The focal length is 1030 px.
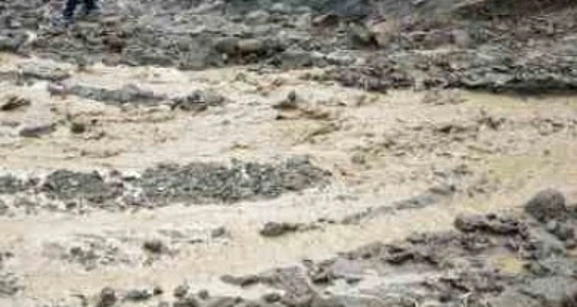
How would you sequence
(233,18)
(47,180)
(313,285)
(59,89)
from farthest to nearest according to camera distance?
(233,18)
(59,89)
(47,180)
(313,285)

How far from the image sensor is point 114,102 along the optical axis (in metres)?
8.57

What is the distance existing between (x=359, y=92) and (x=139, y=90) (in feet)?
6.19

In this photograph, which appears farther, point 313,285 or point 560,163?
point 560,163

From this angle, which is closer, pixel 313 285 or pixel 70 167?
pixel 313 285

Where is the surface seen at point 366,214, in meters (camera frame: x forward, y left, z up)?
(6.52, -0.49, -0.39)

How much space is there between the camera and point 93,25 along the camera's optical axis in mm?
10689

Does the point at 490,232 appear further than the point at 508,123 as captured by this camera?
No

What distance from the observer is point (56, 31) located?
34.5ft

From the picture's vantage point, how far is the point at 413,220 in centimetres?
643

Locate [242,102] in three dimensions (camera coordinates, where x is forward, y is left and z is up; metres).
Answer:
(8.45, 0.38, 0.42)

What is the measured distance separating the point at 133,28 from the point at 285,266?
210 inches

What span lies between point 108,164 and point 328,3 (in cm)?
448

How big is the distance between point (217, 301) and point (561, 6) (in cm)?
620

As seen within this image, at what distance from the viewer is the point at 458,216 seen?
6.42 metres

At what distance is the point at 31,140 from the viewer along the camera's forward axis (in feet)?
25.4

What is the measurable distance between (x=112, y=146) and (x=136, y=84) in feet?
4.73

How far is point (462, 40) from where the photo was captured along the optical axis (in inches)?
379

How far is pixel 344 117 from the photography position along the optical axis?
8.10 meters

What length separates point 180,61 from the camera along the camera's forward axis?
31.2 ft

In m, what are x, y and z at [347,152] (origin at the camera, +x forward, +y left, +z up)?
(7.47, -0.43, 0.01)

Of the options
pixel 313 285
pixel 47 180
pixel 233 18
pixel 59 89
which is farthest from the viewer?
pixel 233 18

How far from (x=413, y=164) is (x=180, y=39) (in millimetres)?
3680
